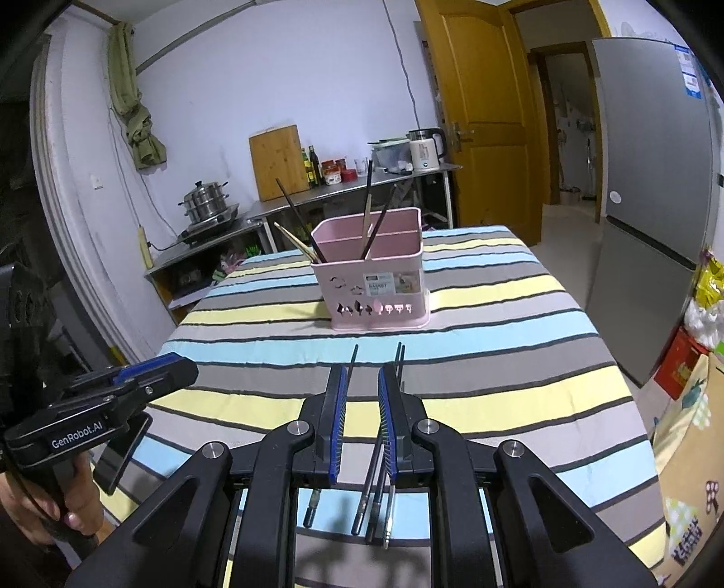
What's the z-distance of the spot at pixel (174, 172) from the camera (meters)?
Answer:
1.37 metres from the camera.
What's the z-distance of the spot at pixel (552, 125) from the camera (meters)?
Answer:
2.17 metres or so.
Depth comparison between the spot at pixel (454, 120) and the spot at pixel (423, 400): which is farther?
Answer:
I think the spot at pixel (454, 120).
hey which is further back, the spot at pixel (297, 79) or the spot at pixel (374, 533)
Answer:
the spot at pixel (297, 79)
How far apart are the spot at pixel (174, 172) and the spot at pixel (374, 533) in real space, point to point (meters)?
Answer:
I get 2.00 metres.
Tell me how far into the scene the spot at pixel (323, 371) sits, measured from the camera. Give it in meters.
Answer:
Roughly 0.34 metres from the viewpoint.
